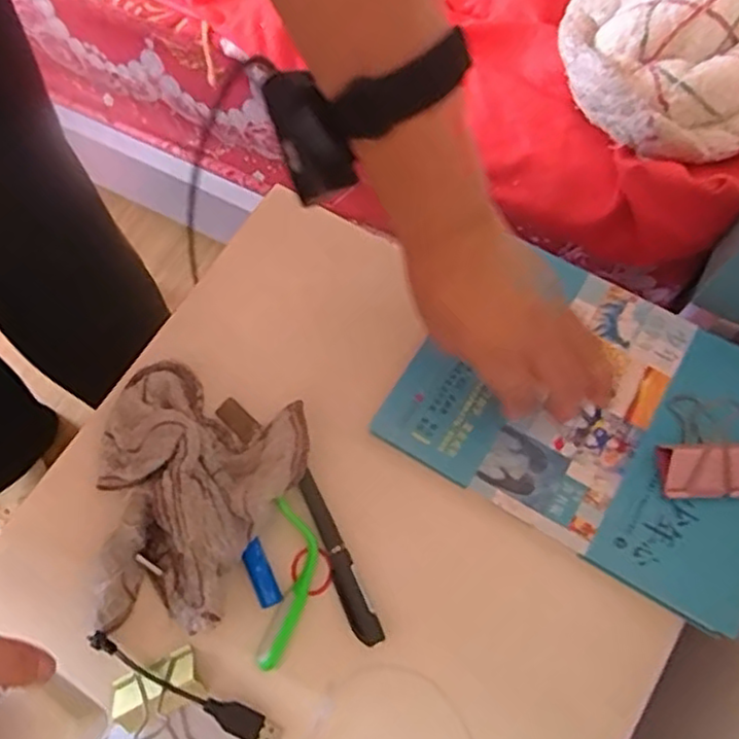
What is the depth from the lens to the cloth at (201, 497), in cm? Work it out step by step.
Opposite edges: (187, 367), (187, 634)
True span across the line of sight ≈ 16.5 cm
Span in the image = 634 − 367 = 267 px
Focal length ≈ 700 px
Distance = focal length × true span ÷ span in the image = 700 × 16.5 ÷ 267 = 43.3 cm
